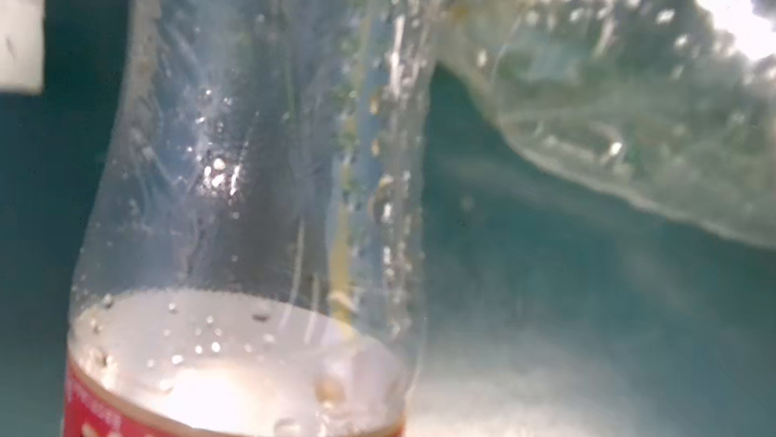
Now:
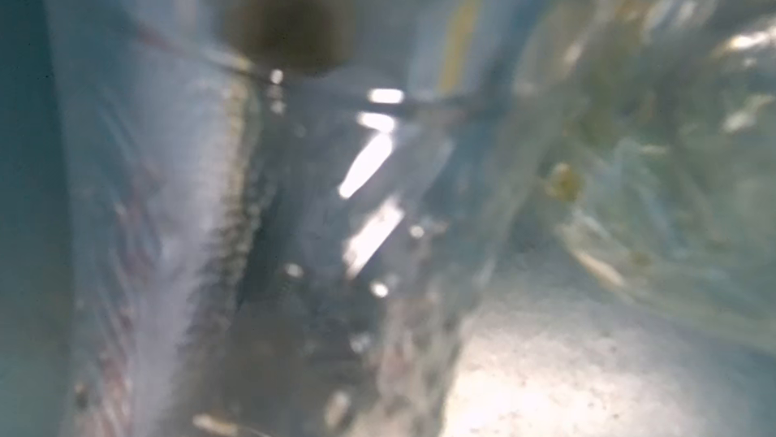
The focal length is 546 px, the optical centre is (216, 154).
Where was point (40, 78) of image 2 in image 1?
[62, 184]
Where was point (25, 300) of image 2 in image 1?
[45, 378]
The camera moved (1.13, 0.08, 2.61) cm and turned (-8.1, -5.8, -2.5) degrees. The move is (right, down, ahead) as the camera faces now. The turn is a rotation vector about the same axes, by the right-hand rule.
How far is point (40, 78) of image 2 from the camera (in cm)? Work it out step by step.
In image 1: (62, 184)
Lens distortion: small
Without the rotation = (62, 184) rotated by (8.1, 5.8, 2.5) degrees = (120, 101)
Disparity in x = 120 - 40 = 80 px
Pixels from centre = 120 - 216 = -96 px
Depth = (focal length * move right - pixels from centre * move ahead) / disparity = (546 * 1.13 - (-96) * 2.61) / 80 = (616.98 - (-250.56)) / 80 = 867.54 / 80 = 10.8 cm
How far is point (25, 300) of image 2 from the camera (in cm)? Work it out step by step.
In image 1: (45, 378)
Lens distortion: small, but non-square pixels can throw off triangulation
Depth ~ 11.7 cm
